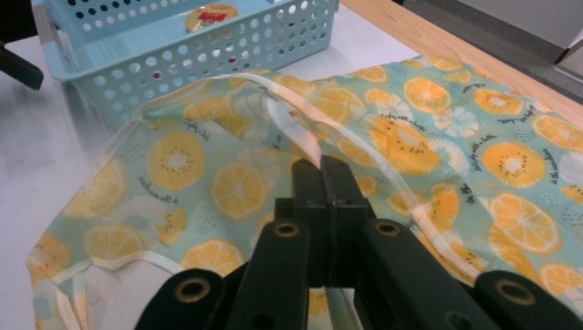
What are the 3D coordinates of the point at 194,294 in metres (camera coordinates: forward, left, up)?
(0.056, 0.018, -0.025)

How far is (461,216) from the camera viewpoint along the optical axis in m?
0.230

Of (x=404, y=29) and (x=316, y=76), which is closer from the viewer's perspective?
(x=316, y=76)

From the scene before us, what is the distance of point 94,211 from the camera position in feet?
0.713

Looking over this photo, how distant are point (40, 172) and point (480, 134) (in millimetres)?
422

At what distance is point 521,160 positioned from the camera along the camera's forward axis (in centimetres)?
26.8

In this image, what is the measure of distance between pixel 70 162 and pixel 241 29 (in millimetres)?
210

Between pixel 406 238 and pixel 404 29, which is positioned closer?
pixel 406 238

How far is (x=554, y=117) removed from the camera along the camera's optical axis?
308 mm

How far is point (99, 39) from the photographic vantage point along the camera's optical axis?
400 mm

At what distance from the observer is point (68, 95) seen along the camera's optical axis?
1.126 feet

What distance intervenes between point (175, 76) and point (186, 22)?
135mm

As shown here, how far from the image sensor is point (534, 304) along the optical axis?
53 millimetres

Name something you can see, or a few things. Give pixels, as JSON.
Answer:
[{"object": "fruit-print bag", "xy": [425, 145]}]

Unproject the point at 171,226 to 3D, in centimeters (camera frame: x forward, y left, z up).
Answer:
(23.7, 9.5, -4.9)

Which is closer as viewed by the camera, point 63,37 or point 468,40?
point 63,37

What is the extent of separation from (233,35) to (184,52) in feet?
0.161

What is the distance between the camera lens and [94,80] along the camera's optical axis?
0.247m
